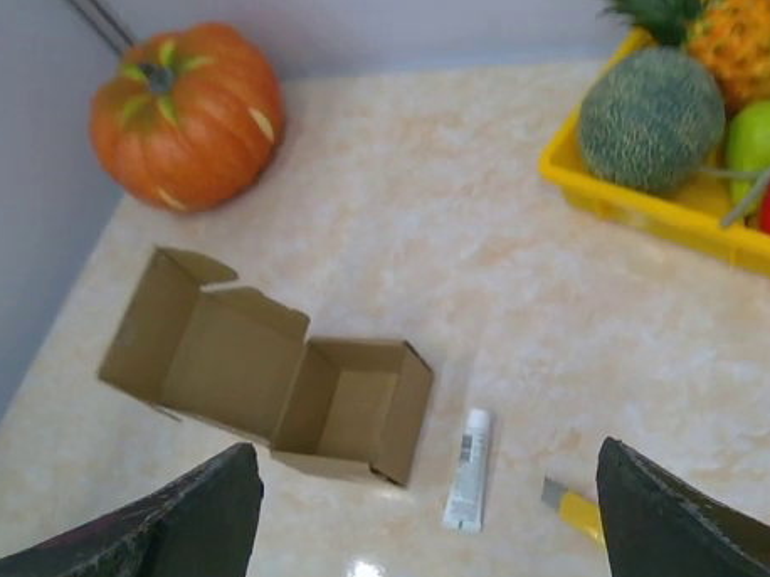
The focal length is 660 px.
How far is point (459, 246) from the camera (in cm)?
65.8
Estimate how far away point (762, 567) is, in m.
0.080
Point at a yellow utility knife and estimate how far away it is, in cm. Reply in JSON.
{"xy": [572, 507], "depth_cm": 49.9}
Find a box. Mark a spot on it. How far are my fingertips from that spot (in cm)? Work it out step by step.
Where the fingertips would meet: at (430, 455), depth ~ 14.9 cm
Box: at (205, 350), depth ~ 52.7 cm
Ahead = object depth - fingertip depth = 52.7 - 14.9 = 37.8 cm
Right of the fingertips ~ -18.9 cm
Down from the fingertips ~ -3.2 cm
Straight-line distance = sqrt(ahead**2 + right**2 + down**2) = sqrt(37.8**2 + (-18.9)**2 + (-3.2)**2) = 42.4 cm
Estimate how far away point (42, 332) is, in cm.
86.8
